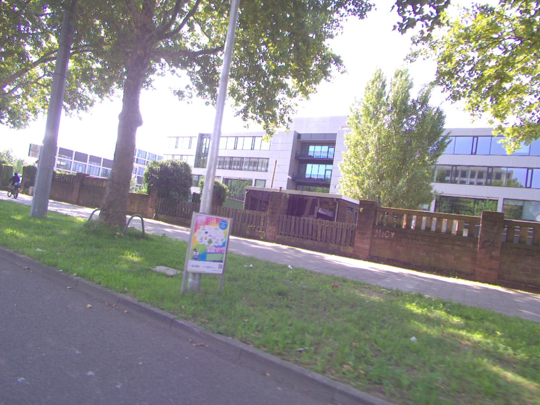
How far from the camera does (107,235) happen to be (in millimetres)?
9394

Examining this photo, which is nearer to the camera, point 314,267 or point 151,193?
point 314,267

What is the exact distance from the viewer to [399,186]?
23.8 meters

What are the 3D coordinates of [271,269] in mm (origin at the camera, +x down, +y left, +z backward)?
(1681, -51, -8639)

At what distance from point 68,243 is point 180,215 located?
13.0 metres

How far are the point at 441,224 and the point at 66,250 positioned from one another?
1286cm

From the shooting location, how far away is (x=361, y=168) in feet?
96.7

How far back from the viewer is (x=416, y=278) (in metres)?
10.9

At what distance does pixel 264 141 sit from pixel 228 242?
37.8 ft

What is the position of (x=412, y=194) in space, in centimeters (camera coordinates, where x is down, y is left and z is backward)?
(-57, -1074, -2490)

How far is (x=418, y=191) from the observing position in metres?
26.8

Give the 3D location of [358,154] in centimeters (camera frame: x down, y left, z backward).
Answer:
(-392, -762, -2863)

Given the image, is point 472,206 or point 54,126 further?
point 472,206

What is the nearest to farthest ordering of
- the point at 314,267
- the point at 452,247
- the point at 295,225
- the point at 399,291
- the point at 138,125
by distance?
the point at 399,291 < the point at 314,267 < the point at 138,125 < the point at 452,247 < the point at 295,225

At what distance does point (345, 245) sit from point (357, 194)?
1188 centimetres

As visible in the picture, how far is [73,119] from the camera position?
26.4 metres

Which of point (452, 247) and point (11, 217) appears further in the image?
point (452, 247)

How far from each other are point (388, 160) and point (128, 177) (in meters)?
19.5

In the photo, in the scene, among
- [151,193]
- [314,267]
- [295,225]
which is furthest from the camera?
[151,193]

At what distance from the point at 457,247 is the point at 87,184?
2618 cm

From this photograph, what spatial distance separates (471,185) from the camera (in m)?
42.3

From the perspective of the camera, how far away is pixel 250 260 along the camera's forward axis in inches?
388

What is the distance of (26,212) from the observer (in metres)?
14.3
